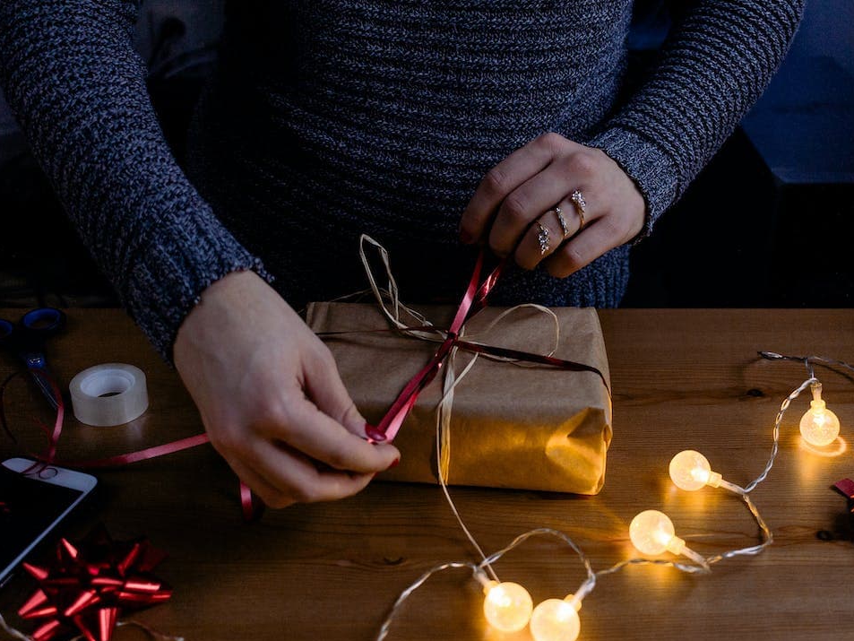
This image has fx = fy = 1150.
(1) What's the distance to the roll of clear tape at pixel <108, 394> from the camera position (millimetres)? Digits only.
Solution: 852
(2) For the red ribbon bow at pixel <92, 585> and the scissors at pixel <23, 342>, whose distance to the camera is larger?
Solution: scissors
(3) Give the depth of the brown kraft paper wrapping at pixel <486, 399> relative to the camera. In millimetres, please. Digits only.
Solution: 746
